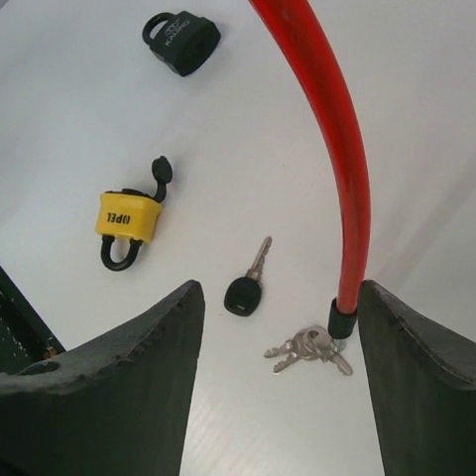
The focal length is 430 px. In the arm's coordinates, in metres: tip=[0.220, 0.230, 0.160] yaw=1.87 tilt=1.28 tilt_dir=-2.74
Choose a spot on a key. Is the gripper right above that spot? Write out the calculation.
Key: at (244, 293)
Spot straight below the gripper: (345, 339)
Gap right in the image ≈ -0.077 m
Gap up in the image ≈ 0.040 m
Image right, in the arm's axes = (cos(yaw), sin(yaw)) = (cos(1.87), sin(1.87)) = (-0.295, 0.956)
Image up, in the arm's axes = (-sin(yaw), cos(yaw)) = (-0.956, -0.295)
Move = gap right × image right + gap up × image up = -0.077 × (-0.295, 0.956) + 0.040 × (-0.956, -0.295) = (-0.016, -0.085) m
Target = tip + move = (0.220, 0.230) + (-0.016, -0.085) = (0.204, 0.145) m
Distance to move = √((-0.016)² + (-0.085)²) = 0.086 m
Lined up (within 0.02 m)? 0.086 ≥ 0.02, so no
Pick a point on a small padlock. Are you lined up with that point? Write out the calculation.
Small padlock: at (182, 45)
Spot straight below the gripper: (345, 339)
Gap right in the image ≈ -0.132 m
Gap up in the image ≈ 0.270 m
Image right, in the arm's axes = (cos(yaw), sin(yaw)) = (cos(1.87), sin(1.87)) = (-0.295, 0.956)
Image up, in the arm's axes = (-sin(yaw), cos(yaw)) = (-0.956, -0.295)
Move = gap right × image right + gap up × image up = -0.132 × (-0.295, 0.956) + 0.270 × (-0.956, -0.295) = (-0.219, -0.206) m
Target = tip + move = (0.220, 0.230) + (-0.219, -0.206) = (0.001, 0.024) m
Distance to move = √((-0.219)² + (-0.206)²) = 0.301 m
Lined up (within 0.02 m)? 0.301 ≥ 0.02, so no
